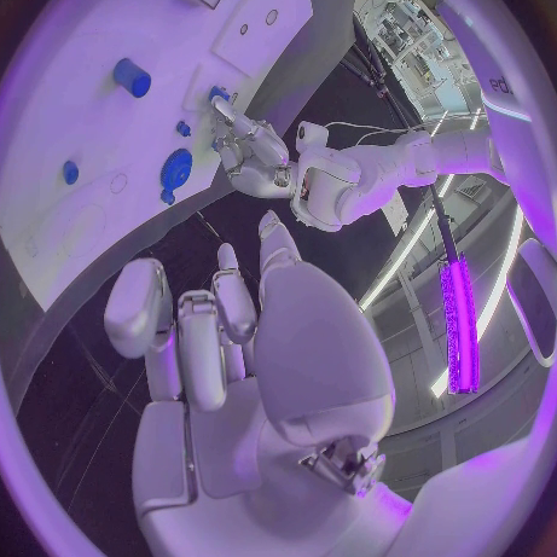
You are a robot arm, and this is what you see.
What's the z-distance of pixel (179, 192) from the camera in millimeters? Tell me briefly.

In this image, the depth of pixel (179, 192) is roughly 268 millimetres.

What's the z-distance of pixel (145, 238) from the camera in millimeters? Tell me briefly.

In this image, the depth of pixel (145, 238) is roughly 248 millimetres.

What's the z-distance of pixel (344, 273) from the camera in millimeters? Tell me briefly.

In this image, the depth of pixel (344, 273) is roughly 1089 millimetres.

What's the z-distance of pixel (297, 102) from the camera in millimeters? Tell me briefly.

In this image, the depth of pixel (297, 102) is roughly 430 millimetres.

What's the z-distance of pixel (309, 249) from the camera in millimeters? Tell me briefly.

In this image, the depth of pixel (309, 249) is roughly 1033 millimetres.

